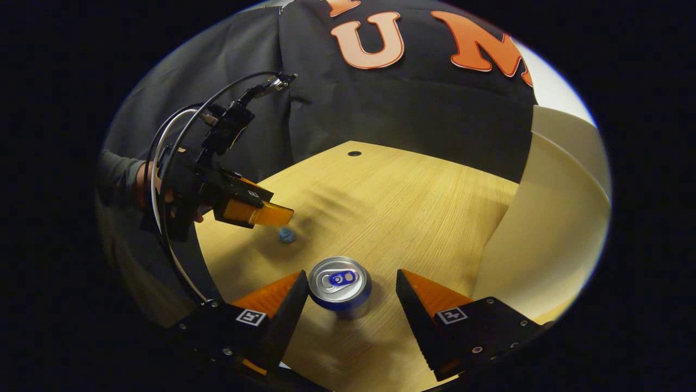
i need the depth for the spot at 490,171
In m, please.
0.399 m.
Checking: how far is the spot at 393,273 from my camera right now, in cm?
21.7 cm.
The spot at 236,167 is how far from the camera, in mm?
717 mm.
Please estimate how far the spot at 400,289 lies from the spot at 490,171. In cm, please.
51.2 cm.
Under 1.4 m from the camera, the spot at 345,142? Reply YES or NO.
YES.
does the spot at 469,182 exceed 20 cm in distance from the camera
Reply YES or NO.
YES.
